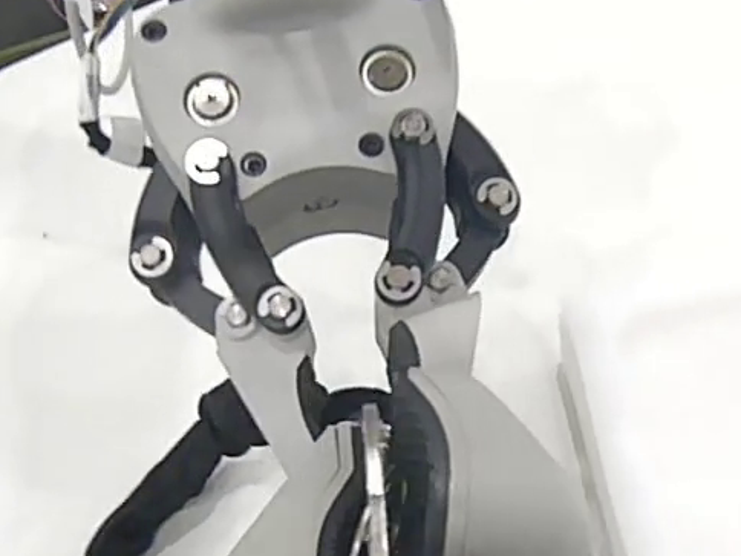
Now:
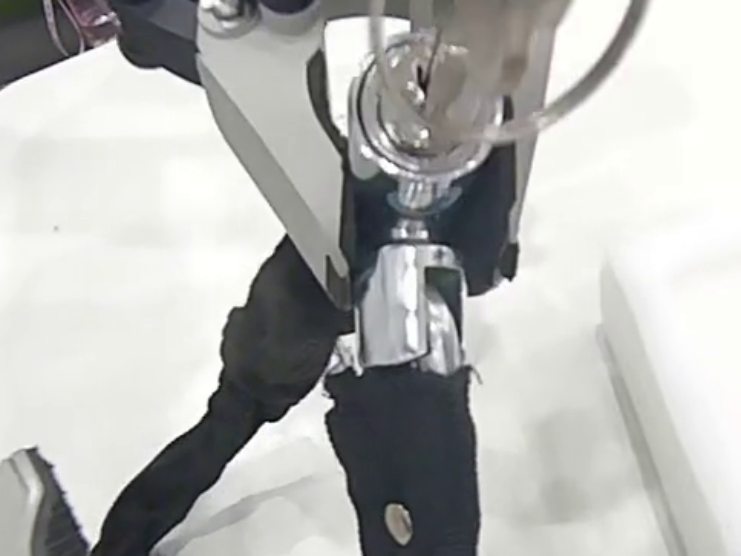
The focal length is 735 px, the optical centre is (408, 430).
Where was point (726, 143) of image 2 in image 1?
[699, 169]
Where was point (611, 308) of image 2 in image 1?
[568, 354]
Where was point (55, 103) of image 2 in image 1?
[47, 99]
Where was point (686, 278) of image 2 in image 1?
[637, 334]
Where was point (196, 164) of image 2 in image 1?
hidden
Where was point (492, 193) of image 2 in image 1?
moved
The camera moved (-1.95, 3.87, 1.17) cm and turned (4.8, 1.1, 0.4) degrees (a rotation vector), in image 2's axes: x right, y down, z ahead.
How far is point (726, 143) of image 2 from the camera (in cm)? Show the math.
In image 1: (699, 169)
Lens distortion: too large to triangulate
Estimated depth ≈ 32.3 cm
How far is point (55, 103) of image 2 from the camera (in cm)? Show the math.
In image 1: (47, 99)
Lens distortion: too large to triangulate
Estimated depth ≈ 49.4 cm
